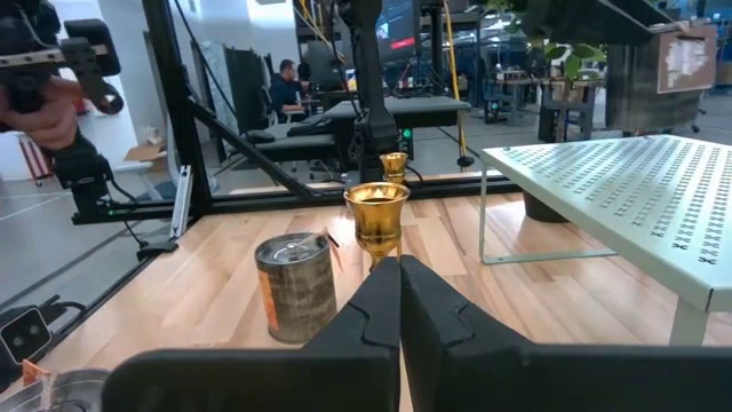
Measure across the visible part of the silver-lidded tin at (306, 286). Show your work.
Physical size ≈ 7.0 cm
Edges: (262, 293), (333, 283)
Apparent size = √((333 - 262)² + (293 - 283)²) = 72 px
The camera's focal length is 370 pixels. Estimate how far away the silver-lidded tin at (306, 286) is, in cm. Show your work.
Depth = focal length · physical size / apparent size = 370 · 7.0 / 72 = 36.0 cm
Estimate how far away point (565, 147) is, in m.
0.427
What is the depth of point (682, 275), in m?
0.167
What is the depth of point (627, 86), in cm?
35.6
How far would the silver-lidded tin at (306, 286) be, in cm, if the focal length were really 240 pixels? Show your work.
Depth = focal length · physical size / apparent size = 240 · 7.0 / 72 = 23.3 cm
